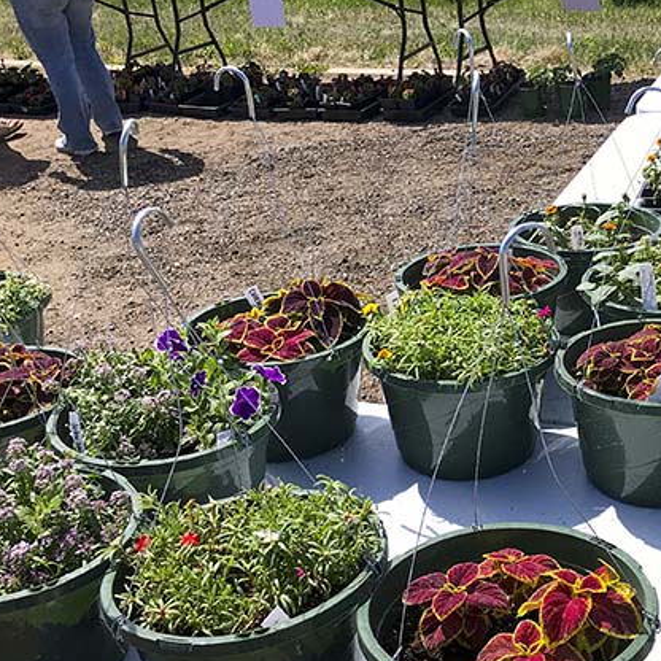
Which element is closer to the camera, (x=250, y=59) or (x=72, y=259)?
(x=72, y=259)

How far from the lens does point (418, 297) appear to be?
2.20m

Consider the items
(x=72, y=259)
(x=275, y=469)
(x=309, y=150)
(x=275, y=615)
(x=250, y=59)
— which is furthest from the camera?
(x=250, y=59)

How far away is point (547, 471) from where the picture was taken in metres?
2.02

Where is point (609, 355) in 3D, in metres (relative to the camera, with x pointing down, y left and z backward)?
(0.04, -0.51, -1.97)

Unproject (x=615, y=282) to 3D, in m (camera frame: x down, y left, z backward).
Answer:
(-0.10, -0.60, -2.28)

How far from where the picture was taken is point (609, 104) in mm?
6425

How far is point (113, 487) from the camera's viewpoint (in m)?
1.78

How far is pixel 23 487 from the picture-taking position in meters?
1.72

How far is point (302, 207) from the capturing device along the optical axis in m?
5.31

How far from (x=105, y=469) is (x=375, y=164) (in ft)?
13.6

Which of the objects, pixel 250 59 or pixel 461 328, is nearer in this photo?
pixel 461 328

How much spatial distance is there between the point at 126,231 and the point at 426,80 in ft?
7.78

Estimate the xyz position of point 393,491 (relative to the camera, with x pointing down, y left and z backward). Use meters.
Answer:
(0.30, -0.12, -2.03)

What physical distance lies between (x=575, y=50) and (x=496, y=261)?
5.62 meters

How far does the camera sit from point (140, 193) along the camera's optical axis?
5.67 m

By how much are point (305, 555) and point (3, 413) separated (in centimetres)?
88

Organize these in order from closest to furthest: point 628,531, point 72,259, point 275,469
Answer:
point 628,531
point 275,469
point 72,259

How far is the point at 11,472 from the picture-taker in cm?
174

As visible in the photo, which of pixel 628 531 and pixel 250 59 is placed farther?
pixel 250 59

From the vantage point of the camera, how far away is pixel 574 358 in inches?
80.7

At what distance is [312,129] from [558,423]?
15.2ft

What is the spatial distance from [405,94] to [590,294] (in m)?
4.41
